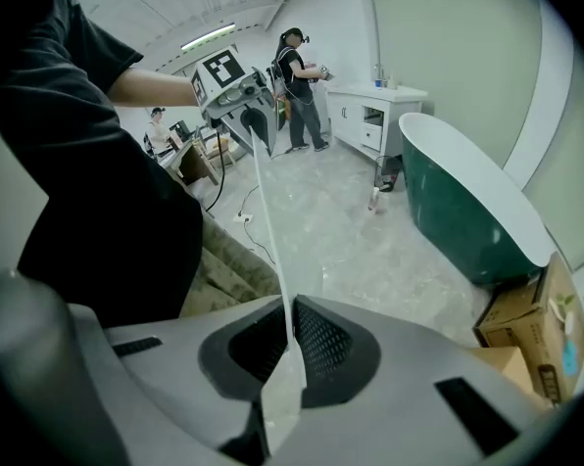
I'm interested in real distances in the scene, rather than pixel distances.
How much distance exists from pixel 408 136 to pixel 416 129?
0.34 m

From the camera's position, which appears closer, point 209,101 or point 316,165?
point 209,101

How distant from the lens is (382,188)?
1.26 meters

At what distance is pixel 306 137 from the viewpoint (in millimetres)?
2240

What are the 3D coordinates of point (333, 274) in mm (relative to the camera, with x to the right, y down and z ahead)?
(290, 293, 1004)

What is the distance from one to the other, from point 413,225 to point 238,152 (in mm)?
2689

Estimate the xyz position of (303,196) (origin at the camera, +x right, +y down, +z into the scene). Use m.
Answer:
(0.116, -0.377, 1.488)

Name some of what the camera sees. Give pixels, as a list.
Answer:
- mat (284,393)

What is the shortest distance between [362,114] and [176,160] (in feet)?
6.24

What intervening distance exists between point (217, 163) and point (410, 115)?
8.707 ft

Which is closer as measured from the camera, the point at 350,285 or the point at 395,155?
the point at 350,285

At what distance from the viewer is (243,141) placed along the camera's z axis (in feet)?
0.73

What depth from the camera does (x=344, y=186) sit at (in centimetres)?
143.7

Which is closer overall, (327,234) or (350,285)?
(350,285)

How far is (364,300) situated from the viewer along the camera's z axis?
86.3 centimetres

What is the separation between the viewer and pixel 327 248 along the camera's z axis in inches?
44.15

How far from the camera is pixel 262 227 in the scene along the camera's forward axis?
137.5 centimetres

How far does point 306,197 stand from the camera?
4.819 ft
